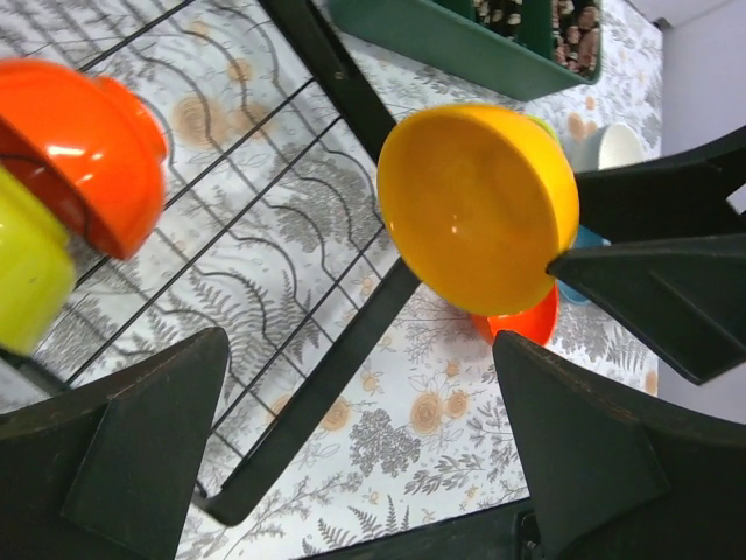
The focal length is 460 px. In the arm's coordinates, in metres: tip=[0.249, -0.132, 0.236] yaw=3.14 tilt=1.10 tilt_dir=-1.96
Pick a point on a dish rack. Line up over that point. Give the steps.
Dish rack: at (281, 335)
Where the gripper would land: (182, 331)
Error right in the picture ≈ 0.076 m
Error up in the picture ≈ -0.003 m
Picture right, in the arm's axes = (cos(yaw), sin(yaw)) = (cos(3.14), sin(3.14)) = (-1.000, 0.002)
Picture up, in the arm's axes = (-sin(yaw), cos(yaw)) = (-0.002, -1.000)
Move = error right × picture right + error up × picture up = 0.076 × (-1.000, 0.002) + (-0.003) × (-0.002, -1.000) = (-0.076, 0.003) m
Target = tip + move = (0.249, -0.132) + (-0.076, 0.003) = (0.173, -0.129) m
Length of the move = √((-0.076)² + 0.003²) = 0.076 m
Lined up before moving (within 0.02 m)? 0.076 ≥ 0.02, so no
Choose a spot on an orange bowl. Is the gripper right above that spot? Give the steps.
Orange bowl: at (82, 140)
Where the gripper would land: (182, 331)
Error right in the picture ≈ -0.075 m
Error up in the picture ≈ 0.083 m
Picture right, in the arm's axes = (cos(yaw), sin(yaw)) = (cos(3.14), sin(3.14)) = (-1.000, 0.002)
Picture up, in the arm's axes = (-sin(yaw), cos(yaw)) = (-0.002, -1.000)
Move = error right × picture right + error up × picture up = -0.075 × (-1.000, 0.002) + 0.083 × (-0.002, -1.000) = (0.075, -0.083) m
Target = tip + move = (0.249, -0.132) + (0.075, -0.083) = (0.324, -0.215) m
Length of the move = √(0.075² + (-0.083)²) = 0.112 m
Lined up (within 0.02 m)? 0.112 ≥ 0.02, so no
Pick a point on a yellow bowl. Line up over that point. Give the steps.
Yellow bowl: at (478, 193)
Where the gripper would land: (182, 331)
Error right in the picture ≈ 0.108 m
Error up in the picture ≈ 0.077 m
Picture right, in the arm's axes = (cos(yaw), sin(yaw)) = (cos(3.14), sin(3.14)) = (-1.000, 0.002)
Picture up, in the arm's axes = (-sin(yaw), cos(yaw)) = (-0.002, -1.000)
Move = error right × picture right + error up × picture up = 0.108 × (-1.000, 0.002) + 0.077 × (-0.002, -1.000) = (-0.108, -0.077) m
Target = tip + move = (0.249, -0.132) + (-0.108, -0.077) = (0.141, -0.209) m
Length of the move = √((-0.108)² + (-0.077)²) = 0.133 m
Lined up before moving (within 0.02 m)? 0.133 ≥ 0.02, so no
